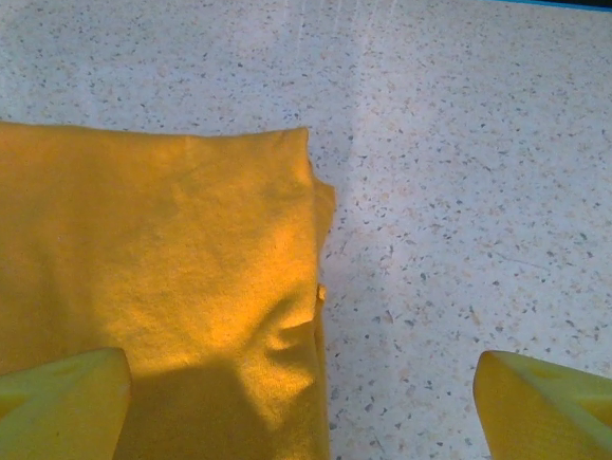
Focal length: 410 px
Comparing the spot at column 55, row 444 with the spot at column 67, row 11, the object at greater depth is the spot at column 67, row 11.
Comparing the spot at column 413, row 430 with the spot at column 525, row 123, the object at greater depth is the spot at column 525, row 123.
Comparing the spot at column 422, row 343 with the spot at column 521, row 169, the object at greater depth is the spot at column 521, row 169.
The spot at column 240, row 309 has a depth from the camera of 17cm.
Straight-line distance, the spot at column 521, row 169 to the spot at column 55, row 444: 26cm.
